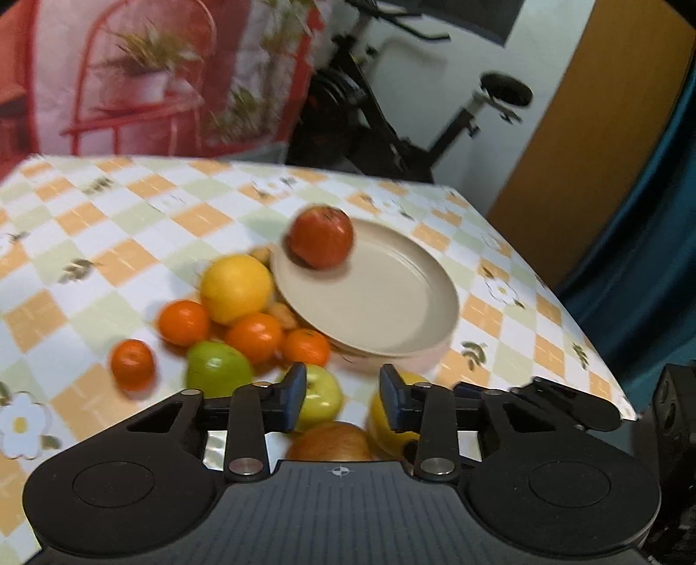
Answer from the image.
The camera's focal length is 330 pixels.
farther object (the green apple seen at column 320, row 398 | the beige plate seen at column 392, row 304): the beige plate
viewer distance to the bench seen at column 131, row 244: 28.1cm
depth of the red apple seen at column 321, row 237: 29.7cm
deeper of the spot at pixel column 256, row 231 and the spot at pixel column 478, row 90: the spot at pixel column 478, row 90
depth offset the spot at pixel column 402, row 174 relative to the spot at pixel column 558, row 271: 41.1cm
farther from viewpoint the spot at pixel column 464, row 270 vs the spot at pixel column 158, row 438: the spot at pixel column 464, row 270
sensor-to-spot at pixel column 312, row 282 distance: 31.3cm
